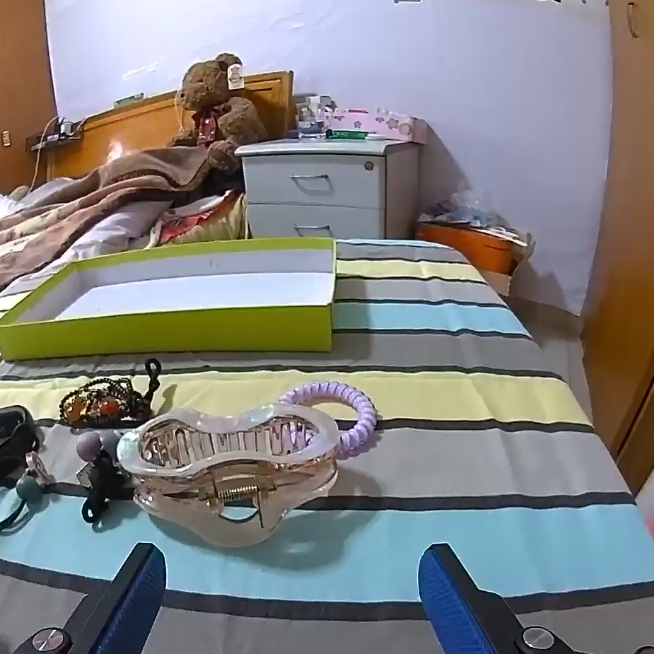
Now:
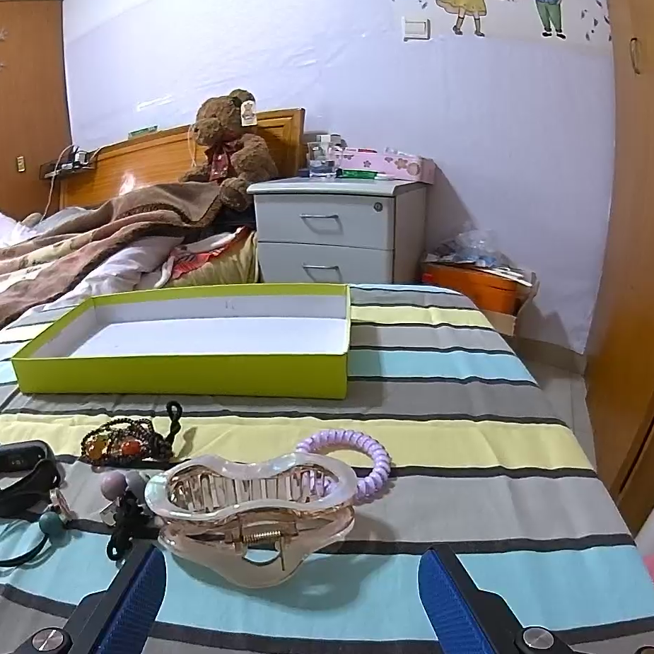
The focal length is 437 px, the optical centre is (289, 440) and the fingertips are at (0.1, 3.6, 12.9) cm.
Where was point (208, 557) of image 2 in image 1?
[184, 516]
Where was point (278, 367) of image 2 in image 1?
[259, 319]
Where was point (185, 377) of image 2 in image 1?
[167, 335]
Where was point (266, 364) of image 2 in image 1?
[247, 317]
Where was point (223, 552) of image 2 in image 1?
[199, 510]
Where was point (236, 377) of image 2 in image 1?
[219, 333]
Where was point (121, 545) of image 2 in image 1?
[98, 507]
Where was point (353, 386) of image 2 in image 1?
[338, 338]
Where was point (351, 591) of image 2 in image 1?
[334, 549]
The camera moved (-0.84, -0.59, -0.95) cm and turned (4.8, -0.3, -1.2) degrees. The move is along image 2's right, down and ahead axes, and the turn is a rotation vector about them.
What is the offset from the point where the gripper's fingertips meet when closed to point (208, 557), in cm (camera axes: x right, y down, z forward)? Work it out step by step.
Same point in image 1: (184, 516)
Lens distortion: small
Corrected for the turn = (184, 516) rotated by (-4.8, 0.3, 1.2) degrees = (183, 552)
Disparity in x = 183 − 208 = -25 px
Pixels from centre = 183 − 289 = -106 px
Depth = (focal length × move right − pixels from centre × move ahead) ÷ disparity = (437 × (-0.84) − (-106) × (-0.95)) ÷ (-25) = (-367.08 − 100.7) ÷ (-25) = -467.78 ÷ (-25) = 18.7 cm
Right of the camera ≈ -3.6 cm
Down from the camera ≈ 5.2 cm
From the fingertips = (right, down, depth) − fingertips = (-3.6, 5.2, 18.7) − (0.1, 3.6, 12.9) = (-3.7, 1.6, 5.8) cm
Would the fingertips close on that exact spot? no
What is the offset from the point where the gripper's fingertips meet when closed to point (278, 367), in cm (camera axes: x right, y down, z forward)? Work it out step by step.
Same point in image 1: (259, 319)
Lens distortion: small
Corrected for the turn = (259, 319) rotated by (-4.8, 0.3, 1.2) degrees = (264, 357)
Disparity in x = 264 − 278 = -14 px
Pixels from centre = 264 − 289 = -25 px
Depth = (focal length × move right − pixels from centre × move ahead) ÷ disparity = (437 × (-0.84) − (-25) × (-0.95)) ÷ (-14) = (-367.08 − 23.75) ÷ (-14) = -390.83 ÷ (-14) = 27.9 cm
Right of the camera = (x − centre x) × depth ÷ focal length = (278 − 289) × 27.9 ÷ 437 = -0.7 cm
Down from the camera = (y − centre y) × depth ÷ focal length = (367 − 440) × 27.9 ÷ 437 = -4.7 cm
From the fingertips = (right, down, depth) − fingertips = (-0.7, -4.7, 27.9) − (0.1, 3.6, 12.9) = (-0.8, -8.3, 15.0) cm
Would the fingertips close on that exact spot? no
